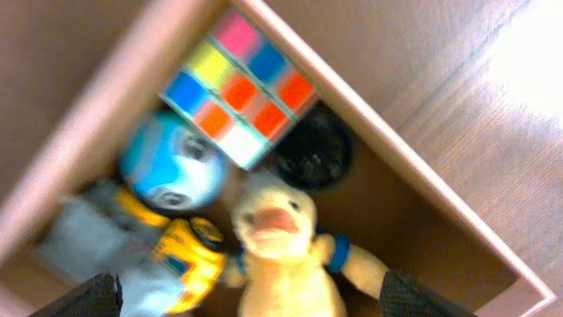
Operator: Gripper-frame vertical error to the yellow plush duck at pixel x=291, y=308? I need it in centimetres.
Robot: Go 6.7 cm down.
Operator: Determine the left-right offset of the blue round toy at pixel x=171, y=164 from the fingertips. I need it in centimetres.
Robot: That's 4.2 cm left.
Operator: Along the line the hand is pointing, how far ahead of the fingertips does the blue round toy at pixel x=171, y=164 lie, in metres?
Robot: Around 0.084 m to go.
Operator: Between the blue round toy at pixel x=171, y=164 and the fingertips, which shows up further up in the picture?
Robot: The blue round toy at pixel x=171, y=164 is further up in the picture.
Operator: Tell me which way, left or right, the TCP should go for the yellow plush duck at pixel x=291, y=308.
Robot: Easy: right.
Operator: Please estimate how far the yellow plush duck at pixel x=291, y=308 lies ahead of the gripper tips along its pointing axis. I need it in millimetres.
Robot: 51 mm more.
